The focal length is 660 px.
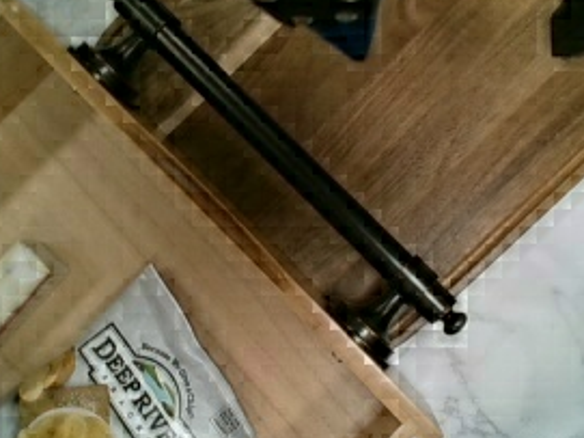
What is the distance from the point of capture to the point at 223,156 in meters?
0.476

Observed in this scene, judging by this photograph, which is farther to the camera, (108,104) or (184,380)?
(184,380)

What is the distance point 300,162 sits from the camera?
0.399m

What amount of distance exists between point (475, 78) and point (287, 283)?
20.8cm

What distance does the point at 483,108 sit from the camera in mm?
457

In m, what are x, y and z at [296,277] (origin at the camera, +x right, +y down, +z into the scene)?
(0.003, 0.035, 0.394)

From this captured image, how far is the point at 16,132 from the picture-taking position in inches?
18.79

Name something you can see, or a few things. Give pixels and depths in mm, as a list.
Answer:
- handle (296, 162): 399 mm

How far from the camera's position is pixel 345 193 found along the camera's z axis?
398mm

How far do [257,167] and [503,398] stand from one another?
23.6cm

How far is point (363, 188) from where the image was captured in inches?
18.29

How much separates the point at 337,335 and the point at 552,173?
7.92 inches

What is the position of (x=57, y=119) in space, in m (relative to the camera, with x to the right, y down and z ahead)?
(-0.163, -0.069, 0.475)

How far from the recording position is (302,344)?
445mm

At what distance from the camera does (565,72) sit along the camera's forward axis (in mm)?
450

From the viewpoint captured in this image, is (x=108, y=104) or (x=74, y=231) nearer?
(x=108, y=104)

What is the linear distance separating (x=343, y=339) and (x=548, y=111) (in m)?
0.224
